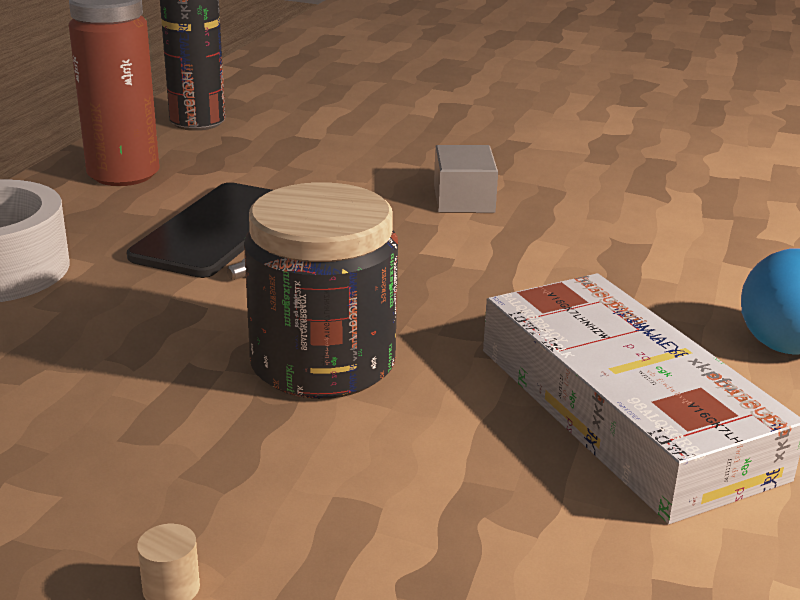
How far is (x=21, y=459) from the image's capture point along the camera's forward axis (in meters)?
0.59

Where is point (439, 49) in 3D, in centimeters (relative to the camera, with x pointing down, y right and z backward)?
(-29.6, 4.7, -130.9)

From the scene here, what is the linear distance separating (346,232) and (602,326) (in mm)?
165

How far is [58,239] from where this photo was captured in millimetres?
767

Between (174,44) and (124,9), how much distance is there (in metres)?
0.15

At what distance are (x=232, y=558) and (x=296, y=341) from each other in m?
0.14

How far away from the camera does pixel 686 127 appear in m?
1.08

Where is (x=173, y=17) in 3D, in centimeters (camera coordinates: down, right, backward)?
(-25.4, -20.3, -99.4)

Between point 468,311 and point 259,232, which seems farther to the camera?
point 468,311

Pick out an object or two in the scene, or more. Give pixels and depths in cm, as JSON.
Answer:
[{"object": "phone", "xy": [201, 233], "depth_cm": 82.7}, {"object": "cylinder", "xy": [169, 563], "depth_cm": 48.7}]

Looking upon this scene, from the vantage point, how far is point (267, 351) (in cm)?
64.1

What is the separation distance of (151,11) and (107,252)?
3.88 metres

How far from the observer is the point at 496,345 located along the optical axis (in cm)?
68.3

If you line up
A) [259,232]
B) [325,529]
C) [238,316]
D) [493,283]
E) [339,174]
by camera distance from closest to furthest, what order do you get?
1. [325,529]
2. [259,232]
3. [238,316]
4. [493,283]
5. [339,174]

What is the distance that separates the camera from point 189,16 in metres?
0.99

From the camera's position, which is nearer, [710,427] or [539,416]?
[710,427]

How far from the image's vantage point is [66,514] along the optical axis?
21.81 inches

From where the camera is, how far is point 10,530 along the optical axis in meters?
0.54
